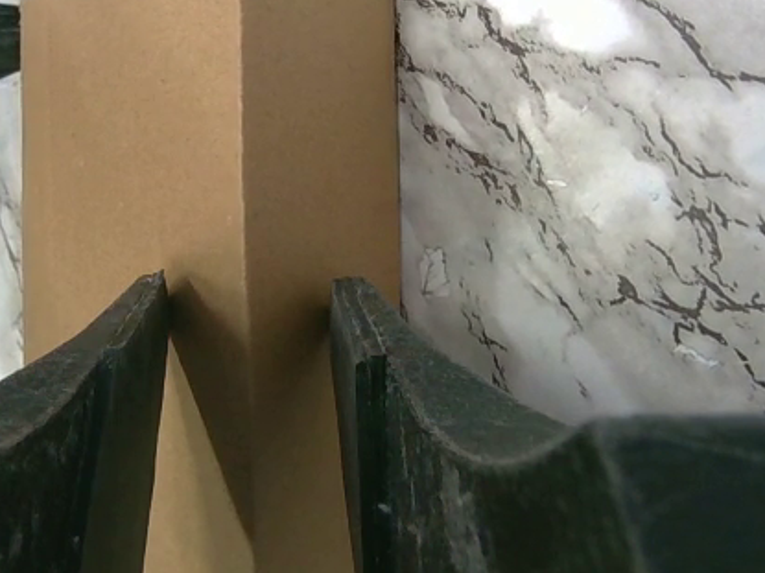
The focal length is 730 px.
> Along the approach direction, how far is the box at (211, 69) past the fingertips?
2.8 cm forward.
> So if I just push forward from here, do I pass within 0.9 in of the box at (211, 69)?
nope
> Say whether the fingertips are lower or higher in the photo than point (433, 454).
Higher.
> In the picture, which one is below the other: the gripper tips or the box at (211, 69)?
The gripper tips.
